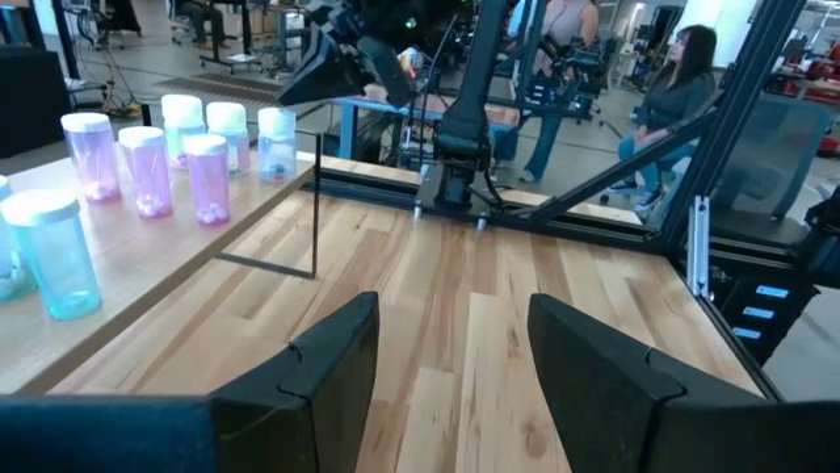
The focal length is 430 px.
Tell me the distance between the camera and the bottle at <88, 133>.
approximately 11.5 inches
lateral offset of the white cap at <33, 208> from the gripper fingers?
left: 7.3 inches
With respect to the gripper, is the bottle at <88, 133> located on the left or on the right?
left
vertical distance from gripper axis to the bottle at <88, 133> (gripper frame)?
up: 1.0 inches
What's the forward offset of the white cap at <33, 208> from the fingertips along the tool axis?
approximately 3.3 inches
